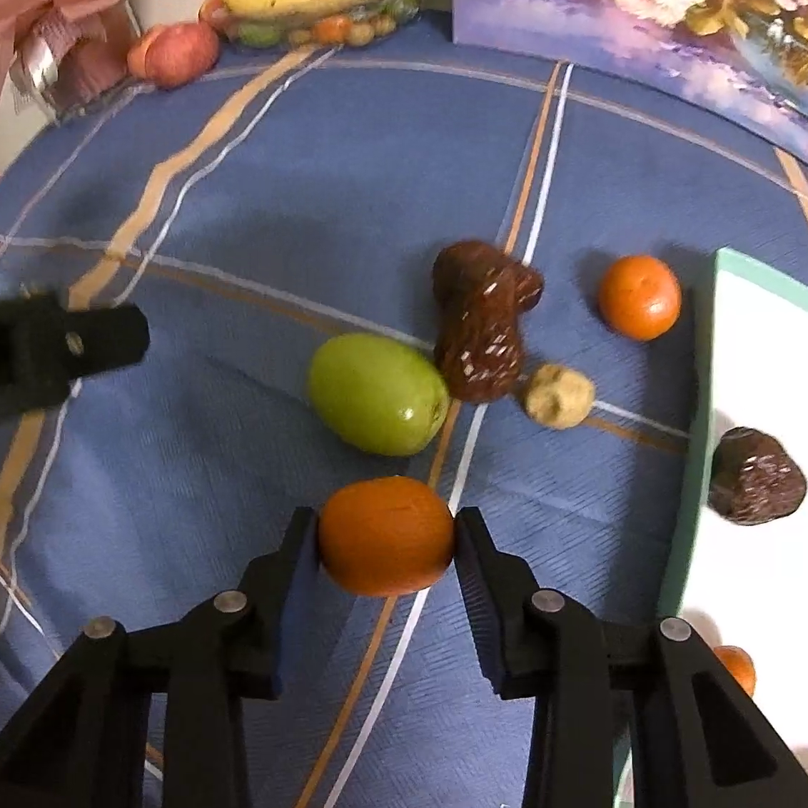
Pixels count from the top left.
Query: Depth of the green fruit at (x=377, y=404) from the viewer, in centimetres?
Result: In camera coordinates, the green fruit at (x=377, y=404) has a depth of 13.8 centimetres.
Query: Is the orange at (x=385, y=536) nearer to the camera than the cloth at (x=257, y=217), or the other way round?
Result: Of the cloth at (x=257, y=217) and the orange at (x=385, y=536), the lower depth value goes to the orange.
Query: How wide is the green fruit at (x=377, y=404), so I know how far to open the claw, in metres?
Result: The width of the green fruit at (x=377, y=404) is 0.050 metres.
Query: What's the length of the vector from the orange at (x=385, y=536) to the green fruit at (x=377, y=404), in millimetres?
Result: Between the orange at (x=385, y=536) and the green fruit at (x=377, y=404), the distance is 48 millimetres.
